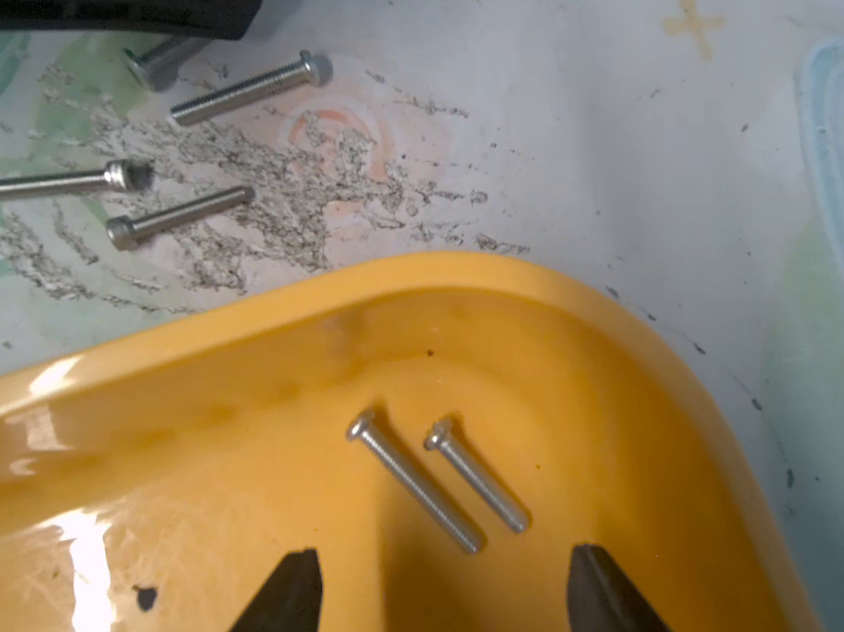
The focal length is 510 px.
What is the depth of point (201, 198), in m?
0.14
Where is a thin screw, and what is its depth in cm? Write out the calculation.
Pixel: (365, 431)
Endpoints: (355, 419), (473, 553)
Size in pixels = sqrt((473 - 355)^2 + (553 - 419)^2) = 179 px
True size ≈ 4.5 cm
Distance = focal length * true size / size in pixels = 510 * 4.5 / 179 = 12.8 cm
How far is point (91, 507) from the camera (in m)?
0.12
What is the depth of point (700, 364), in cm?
15.6
